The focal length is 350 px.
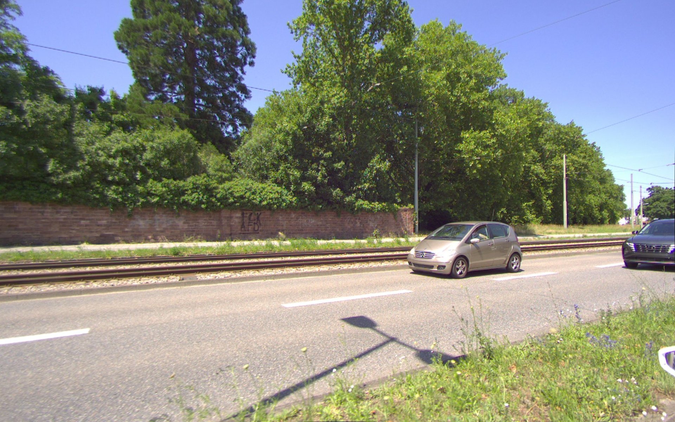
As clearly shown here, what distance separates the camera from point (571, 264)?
38.9 ft

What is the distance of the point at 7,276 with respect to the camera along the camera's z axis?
759 cm

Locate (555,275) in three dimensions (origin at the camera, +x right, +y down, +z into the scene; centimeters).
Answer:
(582, 160, 935)

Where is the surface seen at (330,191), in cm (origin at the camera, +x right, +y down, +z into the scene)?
(-66, -144, 2359)

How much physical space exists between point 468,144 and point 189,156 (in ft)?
68.1

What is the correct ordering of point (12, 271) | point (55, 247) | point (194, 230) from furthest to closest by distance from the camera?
point (194, 230) > point (55, 247) > point (12, 271)

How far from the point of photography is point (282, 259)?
425 inches

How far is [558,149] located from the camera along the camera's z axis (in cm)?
4945

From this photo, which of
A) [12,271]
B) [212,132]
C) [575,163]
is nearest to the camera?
[12,271]

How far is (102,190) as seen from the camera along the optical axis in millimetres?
18122

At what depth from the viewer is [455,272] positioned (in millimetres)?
9992

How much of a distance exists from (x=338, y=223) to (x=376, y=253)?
10.9 m

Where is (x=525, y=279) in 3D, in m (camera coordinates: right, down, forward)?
(4.75, 1.62, 8.90)

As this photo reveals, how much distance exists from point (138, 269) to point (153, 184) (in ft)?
38.9

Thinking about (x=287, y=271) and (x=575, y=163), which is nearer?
(x=287, y=271)

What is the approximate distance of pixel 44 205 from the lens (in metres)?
17.2

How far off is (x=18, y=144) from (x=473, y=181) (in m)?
32.9

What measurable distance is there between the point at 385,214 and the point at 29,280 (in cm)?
2253

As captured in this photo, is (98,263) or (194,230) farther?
(194,230)

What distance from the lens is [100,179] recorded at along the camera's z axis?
719 inches

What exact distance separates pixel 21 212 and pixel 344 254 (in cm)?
1602

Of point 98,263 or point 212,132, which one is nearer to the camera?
point 98,263

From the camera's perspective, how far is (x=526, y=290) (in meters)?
7.17
